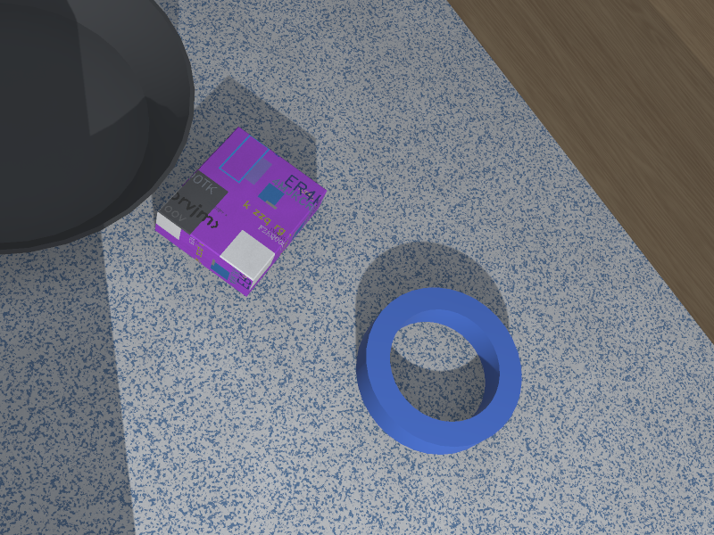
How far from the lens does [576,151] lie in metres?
1.720

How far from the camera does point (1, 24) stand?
0.580 metres

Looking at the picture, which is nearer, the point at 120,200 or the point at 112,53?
the point at 120,200

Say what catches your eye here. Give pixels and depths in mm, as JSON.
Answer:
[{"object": "box", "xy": [240, 210], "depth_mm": 544}]

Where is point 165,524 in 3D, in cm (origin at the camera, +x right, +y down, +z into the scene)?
(-11.0, 14.8, 48.2)

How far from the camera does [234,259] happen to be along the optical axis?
529 mm

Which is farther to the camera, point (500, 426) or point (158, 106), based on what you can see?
point (158, 106)

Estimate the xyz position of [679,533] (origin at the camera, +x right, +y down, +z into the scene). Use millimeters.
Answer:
(218, 180, 568)

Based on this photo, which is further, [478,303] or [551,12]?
[551,12]

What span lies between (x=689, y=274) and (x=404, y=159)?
3.989ft

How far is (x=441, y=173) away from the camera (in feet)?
2.085

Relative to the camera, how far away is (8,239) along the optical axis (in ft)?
1.708

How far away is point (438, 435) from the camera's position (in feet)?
1.718

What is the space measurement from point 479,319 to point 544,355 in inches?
2.57

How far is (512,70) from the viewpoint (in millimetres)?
1762

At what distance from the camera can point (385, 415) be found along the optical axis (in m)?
0.525

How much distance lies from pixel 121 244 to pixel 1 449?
14.5cm

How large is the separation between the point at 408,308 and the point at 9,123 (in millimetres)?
289
